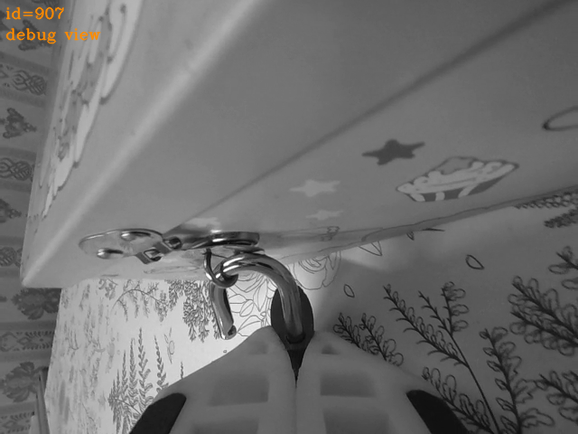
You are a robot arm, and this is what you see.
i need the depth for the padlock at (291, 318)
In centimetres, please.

about 8.9 cm

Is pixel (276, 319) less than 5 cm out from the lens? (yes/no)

no

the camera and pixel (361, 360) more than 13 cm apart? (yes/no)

no

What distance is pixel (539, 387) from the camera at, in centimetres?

about 6.6 cm

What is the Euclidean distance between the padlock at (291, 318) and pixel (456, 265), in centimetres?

about 4.2 cm

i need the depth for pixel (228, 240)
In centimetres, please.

about 8.3 cm

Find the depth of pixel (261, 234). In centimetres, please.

about 8.4 cm

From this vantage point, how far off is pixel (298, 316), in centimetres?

about 9.0 cm

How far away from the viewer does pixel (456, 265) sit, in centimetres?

about 8.2 cm

